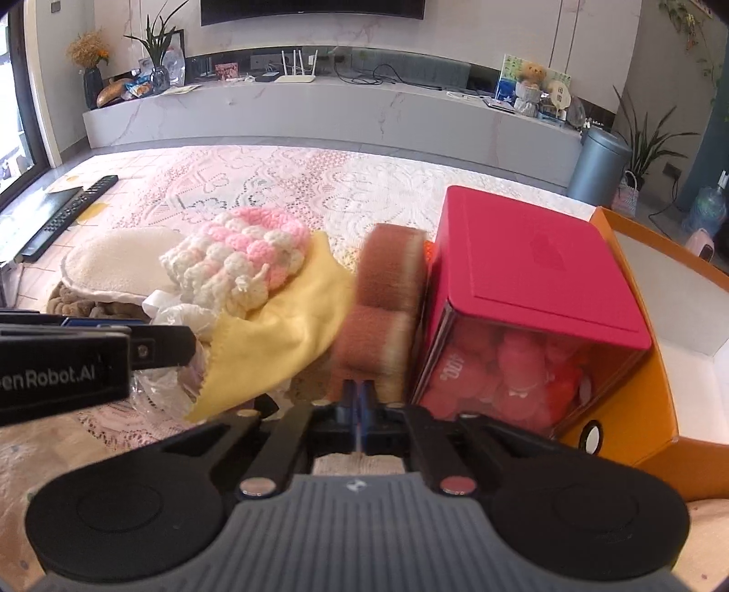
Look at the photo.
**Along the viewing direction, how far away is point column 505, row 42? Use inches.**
47.0 in

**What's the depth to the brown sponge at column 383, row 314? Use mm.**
169 mm

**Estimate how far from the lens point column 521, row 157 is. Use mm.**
1415 mm

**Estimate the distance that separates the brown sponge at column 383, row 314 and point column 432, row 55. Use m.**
1.777 m

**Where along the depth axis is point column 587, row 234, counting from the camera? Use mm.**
185 mm

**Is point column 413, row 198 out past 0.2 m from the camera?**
Yes

